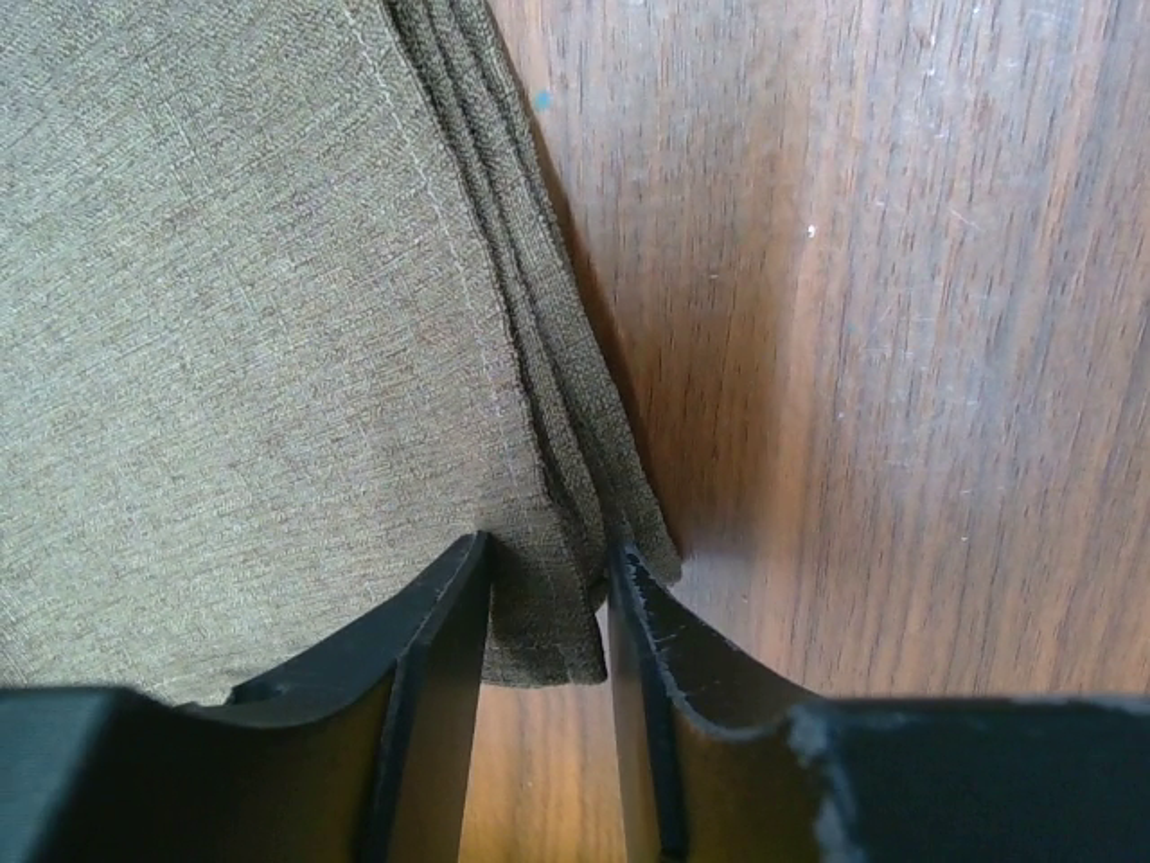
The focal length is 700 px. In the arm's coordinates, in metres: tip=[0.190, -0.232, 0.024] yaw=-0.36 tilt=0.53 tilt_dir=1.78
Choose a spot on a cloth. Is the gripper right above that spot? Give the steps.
Cloth: pixel (300, 358)
Where the gripper would land: (547, 552)
Gap right in the picture ≈ -0.059 m
Gap up in the picture ≈ 0.037 m
Picture right, in the arm's axes = (cos(yaw), sin(yaw)) = (cos(-0.36), sin(-0.36)) = (0.936, -0.352)
Picture up, in the arm's axes = (-sin(yaw), cos(yaw)) = (0.352, 0.936)
Move = gap right × picture right + gap up × picture up = -0.059 × (0.936, -0.352) + 0.037 × (0.352, 0.936) = (-0.042, 0.055) m
New position = tip + move = (0.190, -0.232) + (-0.042, 0.055) = (0.148, -0.177) m
Length of the move = √((-0.042)² + 0.055²) = 0.069 m
Lined up (within 0.02 m)? 0.069 ≥ 0.02, so no
